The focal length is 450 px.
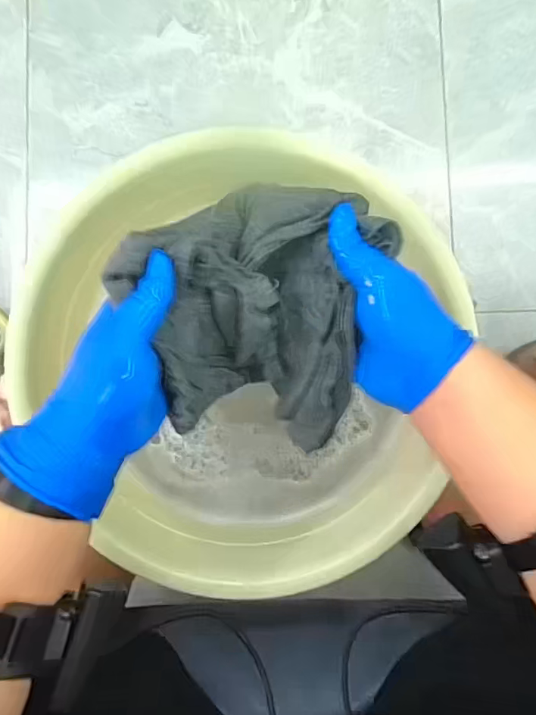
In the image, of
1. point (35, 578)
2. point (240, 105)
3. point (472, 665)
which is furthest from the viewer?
point (240, 105)

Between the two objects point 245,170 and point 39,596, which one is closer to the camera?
point 39,596

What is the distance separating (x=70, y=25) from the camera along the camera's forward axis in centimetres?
91.4

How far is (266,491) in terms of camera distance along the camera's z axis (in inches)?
19.34

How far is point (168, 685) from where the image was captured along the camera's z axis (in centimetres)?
39.5

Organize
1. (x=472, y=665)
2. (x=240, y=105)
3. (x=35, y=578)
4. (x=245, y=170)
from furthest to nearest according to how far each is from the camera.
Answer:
(x=240, y=105) → (x=245, y=170) → (x=472, y=665) → (x=35, y=578)

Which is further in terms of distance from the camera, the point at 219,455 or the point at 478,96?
the point at 478,96

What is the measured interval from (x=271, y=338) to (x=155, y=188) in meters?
0.208

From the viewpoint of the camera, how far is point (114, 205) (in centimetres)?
42.8

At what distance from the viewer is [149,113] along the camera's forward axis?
0.909m

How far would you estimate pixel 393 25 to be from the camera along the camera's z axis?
0.936 meters

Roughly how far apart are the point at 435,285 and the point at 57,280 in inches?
13.95

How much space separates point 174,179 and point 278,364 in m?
0.223

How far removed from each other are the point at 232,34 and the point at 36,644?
1.063m

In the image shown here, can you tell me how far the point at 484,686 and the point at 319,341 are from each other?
326 mm

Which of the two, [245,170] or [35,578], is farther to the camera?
[245,170]

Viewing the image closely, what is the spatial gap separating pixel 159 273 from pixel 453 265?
27.4 cm

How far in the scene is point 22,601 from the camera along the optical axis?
0.265 metres

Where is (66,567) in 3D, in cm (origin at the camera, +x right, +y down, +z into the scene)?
(-13.1, 13.6, 29.0)

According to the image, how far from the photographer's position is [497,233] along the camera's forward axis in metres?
0.912

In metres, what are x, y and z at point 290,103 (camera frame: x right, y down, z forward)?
(0.045, -0.514, 0.903)

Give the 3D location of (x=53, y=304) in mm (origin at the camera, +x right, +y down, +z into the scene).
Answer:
(-203, -50, 422)

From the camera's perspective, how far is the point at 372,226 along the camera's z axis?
30.3cm
